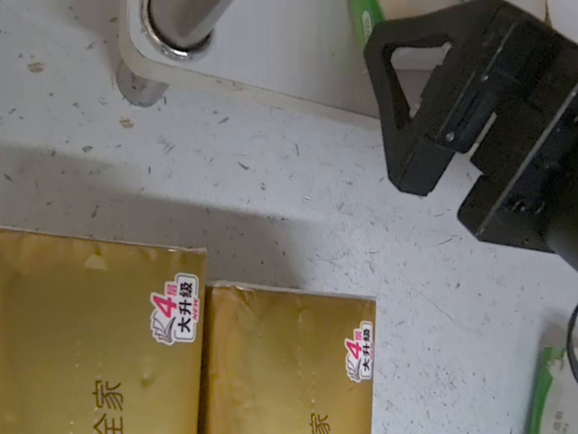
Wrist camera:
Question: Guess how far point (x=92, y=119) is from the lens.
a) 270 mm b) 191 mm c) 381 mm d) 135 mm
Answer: a) 270 mm

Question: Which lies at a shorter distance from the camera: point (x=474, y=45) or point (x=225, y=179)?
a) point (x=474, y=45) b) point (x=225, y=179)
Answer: a) point (x=474, y=45)

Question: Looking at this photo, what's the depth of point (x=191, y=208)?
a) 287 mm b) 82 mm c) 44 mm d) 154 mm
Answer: a) 287 mm

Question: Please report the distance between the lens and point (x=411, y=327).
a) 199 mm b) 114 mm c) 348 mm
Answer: c) 348 mm

